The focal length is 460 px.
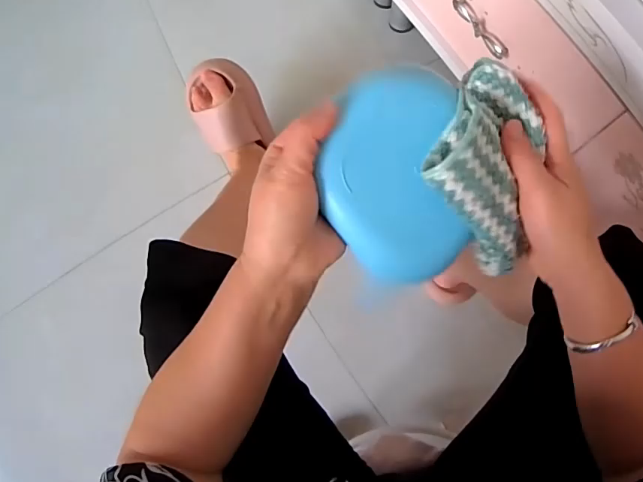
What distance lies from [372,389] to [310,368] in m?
0.103

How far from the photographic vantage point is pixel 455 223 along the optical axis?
27.5 cm

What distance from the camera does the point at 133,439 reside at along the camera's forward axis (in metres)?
0.287

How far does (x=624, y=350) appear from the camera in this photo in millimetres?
245

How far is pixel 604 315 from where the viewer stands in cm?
24.9

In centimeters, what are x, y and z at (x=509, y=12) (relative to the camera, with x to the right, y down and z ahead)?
(22.9, -28.1, 48.7)

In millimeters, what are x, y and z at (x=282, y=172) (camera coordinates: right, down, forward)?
(-22, -38, 259)

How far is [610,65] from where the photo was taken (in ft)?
1.259

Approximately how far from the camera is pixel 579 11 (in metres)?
0.378

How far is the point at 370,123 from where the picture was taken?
0.261 meters

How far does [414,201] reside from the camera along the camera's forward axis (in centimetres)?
26.9

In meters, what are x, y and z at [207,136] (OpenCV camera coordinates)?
(-0.168, -0.146, 0.644)

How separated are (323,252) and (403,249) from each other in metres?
0.049

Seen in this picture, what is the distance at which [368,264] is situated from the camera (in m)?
0.291

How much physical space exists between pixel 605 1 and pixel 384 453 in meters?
0.548
